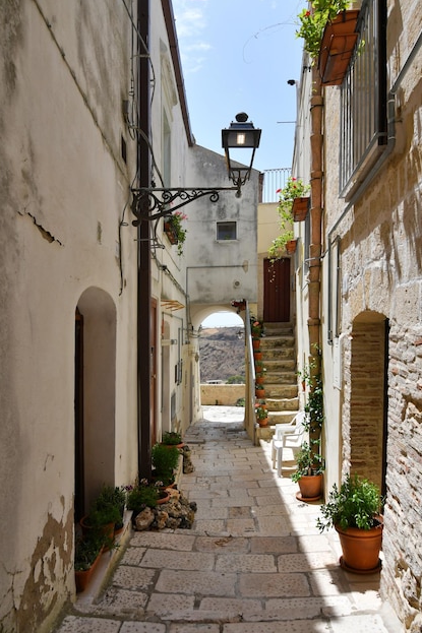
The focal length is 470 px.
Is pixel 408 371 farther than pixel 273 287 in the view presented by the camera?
No

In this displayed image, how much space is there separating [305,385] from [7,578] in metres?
6.23

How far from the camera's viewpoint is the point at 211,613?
328 cm

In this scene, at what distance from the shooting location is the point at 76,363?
4.41 m

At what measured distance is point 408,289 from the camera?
2873 mm

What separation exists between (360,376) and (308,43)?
3102mm

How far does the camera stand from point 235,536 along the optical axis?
4.95m

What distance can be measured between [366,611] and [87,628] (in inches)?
72.4

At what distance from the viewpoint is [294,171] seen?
1181cm

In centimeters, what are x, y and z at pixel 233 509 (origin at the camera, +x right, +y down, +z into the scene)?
(29, 249, 611)

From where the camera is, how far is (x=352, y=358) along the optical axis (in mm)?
4472

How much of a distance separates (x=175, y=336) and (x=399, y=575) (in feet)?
26.2

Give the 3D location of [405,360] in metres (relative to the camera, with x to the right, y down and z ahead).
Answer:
(1.21, 0.27, 2.96)

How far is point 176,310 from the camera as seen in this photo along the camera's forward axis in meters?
10.2

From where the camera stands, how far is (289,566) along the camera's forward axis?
4.20 metres

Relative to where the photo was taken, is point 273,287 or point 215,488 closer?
point 215,488

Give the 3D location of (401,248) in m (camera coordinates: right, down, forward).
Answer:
(1.21, -0.43, 3.02)

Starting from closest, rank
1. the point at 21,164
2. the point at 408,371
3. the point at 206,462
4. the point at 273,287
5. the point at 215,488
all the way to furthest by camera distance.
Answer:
the point at 21,164 → the point at 408,371 → the point at 215,488 → the point at 206,462 → the point at 273,287

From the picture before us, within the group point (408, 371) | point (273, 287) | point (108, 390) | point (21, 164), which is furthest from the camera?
point (273, 287)

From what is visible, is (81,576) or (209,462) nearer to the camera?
(81,576)

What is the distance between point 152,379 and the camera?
717 centimetres

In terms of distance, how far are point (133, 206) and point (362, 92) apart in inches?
90.4

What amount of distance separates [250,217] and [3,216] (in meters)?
12.9
